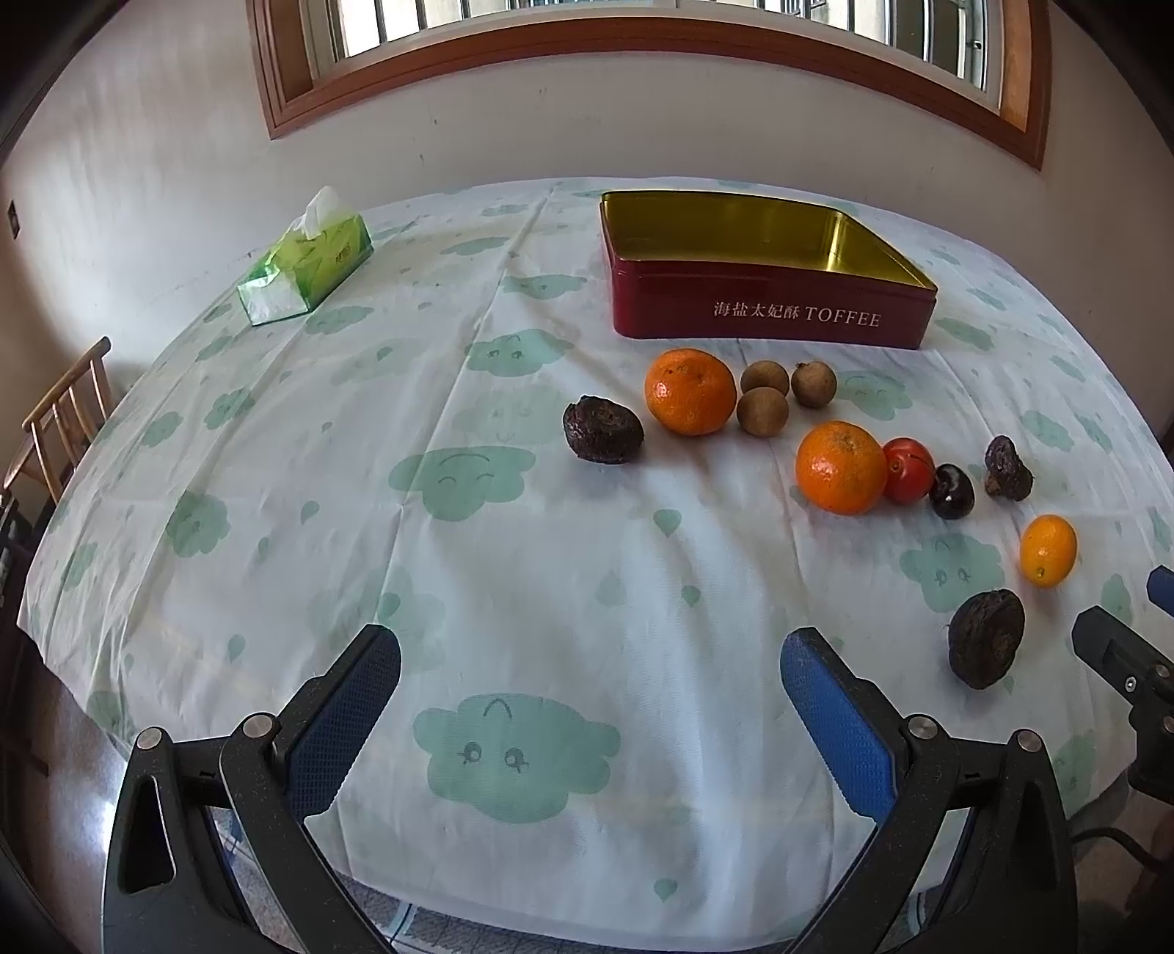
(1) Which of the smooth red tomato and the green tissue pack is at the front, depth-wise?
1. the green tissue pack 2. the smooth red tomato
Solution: 2
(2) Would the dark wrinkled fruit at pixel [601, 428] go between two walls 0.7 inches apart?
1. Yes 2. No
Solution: 2
